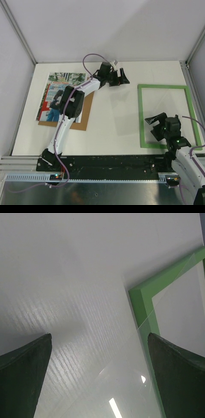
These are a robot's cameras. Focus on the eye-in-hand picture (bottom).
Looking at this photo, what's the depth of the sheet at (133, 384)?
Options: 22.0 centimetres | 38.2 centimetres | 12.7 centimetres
22.0 centimetres
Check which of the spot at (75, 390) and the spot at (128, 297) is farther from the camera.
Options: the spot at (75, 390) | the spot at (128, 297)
the spot at (128, 297)
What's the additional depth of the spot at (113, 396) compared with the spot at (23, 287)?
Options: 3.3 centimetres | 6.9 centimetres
6.9 centimetres
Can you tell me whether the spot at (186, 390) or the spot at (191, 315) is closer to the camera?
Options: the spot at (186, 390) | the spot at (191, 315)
the spot at (186, 390)
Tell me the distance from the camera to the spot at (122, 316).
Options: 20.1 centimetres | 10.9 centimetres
20.1 centimetres
